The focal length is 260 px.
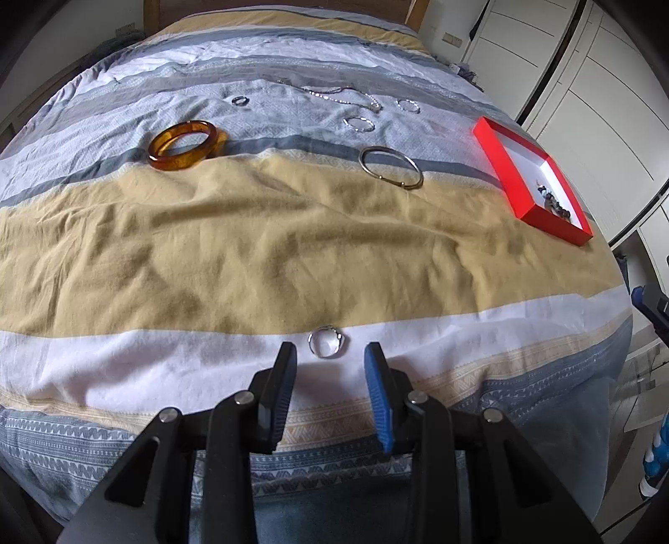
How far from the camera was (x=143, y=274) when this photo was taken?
0.13m

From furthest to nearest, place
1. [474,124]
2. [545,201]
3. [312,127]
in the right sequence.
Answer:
[474,124]
[545,201]
[312,127]

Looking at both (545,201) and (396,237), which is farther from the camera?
(545,201)

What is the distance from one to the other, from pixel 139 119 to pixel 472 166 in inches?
17.32

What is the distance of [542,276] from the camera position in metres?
0.21

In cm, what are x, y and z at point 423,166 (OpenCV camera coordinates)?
(10.2, -12.8, 25.2)

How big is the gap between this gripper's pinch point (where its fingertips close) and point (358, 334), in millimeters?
23

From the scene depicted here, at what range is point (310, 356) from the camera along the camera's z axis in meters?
0.14

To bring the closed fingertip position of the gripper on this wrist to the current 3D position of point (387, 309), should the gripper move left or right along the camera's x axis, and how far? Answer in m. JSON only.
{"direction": "right", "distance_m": 0.035}

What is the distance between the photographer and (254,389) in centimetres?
8.5

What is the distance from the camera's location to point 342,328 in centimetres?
14.7

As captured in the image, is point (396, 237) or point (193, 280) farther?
point (396, 237)

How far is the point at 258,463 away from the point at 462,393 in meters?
0.12

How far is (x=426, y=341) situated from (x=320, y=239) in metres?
0.10

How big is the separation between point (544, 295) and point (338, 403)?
0.776 ft

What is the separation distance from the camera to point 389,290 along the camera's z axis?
0.527 ft

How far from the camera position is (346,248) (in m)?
0.17

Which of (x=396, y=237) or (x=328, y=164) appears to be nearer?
(x=396, y=237)

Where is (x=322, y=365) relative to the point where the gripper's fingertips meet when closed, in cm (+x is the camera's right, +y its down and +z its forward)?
(-0.5, 1.0, 0.3)

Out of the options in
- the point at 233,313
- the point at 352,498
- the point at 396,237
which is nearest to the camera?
the point at 352,498

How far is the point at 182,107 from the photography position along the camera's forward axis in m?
0.23

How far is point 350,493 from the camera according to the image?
3.51 inches

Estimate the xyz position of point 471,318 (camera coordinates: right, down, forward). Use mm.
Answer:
(107, 28, 176)

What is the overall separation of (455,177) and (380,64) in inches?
20.25

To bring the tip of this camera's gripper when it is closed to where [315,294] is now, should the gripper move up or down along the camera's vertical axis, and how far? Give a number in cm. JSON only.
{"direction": "up", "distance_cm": 2.7}

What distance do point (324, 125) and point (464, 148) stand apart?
20.6 centimetres

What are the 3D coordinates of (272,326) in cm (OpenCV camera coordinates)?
(-3.3, 2.5, 14.1)
